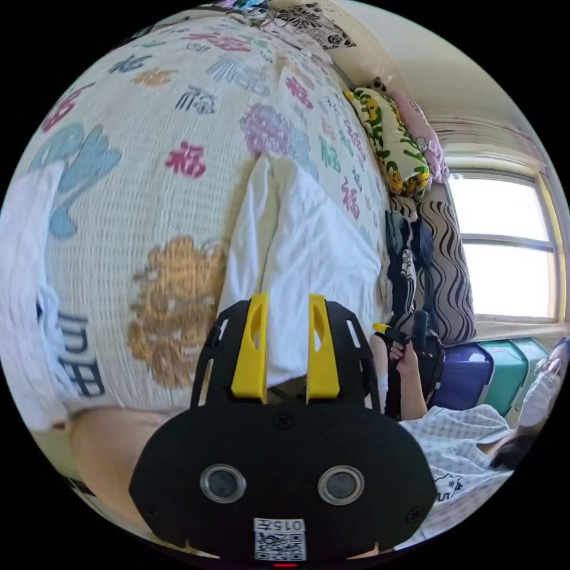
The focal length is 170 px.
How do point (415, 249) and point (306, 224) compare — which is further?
point (415, 249)

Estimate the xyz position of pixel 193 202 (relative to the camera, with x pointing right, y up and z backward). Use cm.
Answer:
(-11.1, 10.1, -15.8)

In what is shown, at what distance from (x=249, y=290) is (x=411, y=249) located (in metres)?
1.077

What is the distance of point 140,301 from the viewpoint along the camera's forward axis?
0.410 feet

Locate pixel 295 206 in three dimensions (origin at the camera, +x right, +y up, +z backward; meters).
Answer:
(0.010, 0.134, -0.249)

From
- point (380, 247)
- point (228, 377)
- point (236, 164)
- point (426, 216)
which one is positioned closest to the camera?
point (228, 377)

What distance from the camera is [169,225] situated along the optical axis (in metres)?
0.142

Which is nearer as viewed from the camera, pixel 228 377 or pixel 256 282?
pixel 228 377

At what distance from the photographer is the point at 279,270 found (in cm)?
23.6

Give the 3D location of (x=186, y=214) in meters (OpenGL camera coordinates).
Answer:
(-0.115, 0.085, -0.154)

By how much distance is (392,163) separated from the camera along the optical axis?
2.912 feet

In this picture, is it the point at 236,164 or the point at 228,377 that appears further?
the point at 236,164

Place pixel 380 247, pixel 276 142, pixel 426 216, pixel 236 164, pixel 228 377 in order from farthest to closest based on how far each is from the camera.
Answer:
pixel 426 216
pixel 380 247
pixel 276 142
pixel 236 164
pixel 228 377

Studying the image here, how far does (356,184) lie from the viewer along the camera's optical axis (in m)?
0.525

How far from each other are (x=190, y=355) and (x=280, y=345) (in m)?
0.129

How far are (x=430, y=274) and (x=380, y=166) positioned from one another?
933mm

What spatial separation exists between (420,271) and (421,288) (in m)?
0.129

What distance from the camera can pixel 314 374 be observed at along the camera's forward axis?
67mm

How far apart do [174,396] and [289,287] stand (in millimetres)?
219

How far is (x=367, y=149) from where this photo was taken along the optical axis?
759mm

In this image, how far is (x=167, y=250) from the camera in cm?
14.4

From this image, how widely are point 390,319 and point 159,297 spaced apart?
1.352 metres

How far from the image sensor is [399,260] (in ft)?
2.353
